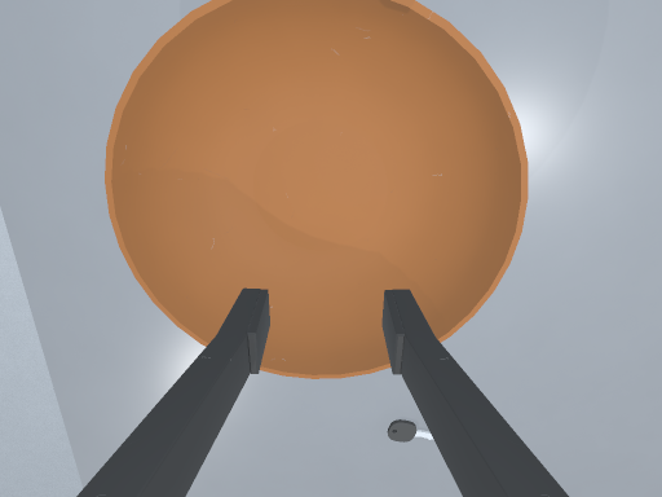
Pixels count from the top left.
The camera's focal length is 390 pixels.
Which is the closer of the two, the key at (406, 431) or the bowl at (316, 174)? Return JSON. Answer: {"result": "bowl"}
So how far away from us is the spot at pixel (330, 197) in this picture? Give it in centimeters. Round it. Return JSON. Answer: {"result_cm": 23}
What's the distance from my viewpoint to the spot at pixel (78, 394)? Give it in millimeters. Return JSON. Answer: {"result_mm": 309}
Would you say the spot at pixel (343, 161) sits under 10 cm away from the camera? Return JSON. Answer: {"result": false}
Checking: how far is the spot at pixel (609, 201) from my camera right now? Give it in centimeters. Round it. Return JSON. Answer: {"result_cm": 23}
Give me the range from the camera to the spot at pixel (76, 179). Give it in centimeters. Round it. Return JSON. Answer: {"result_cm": 23}
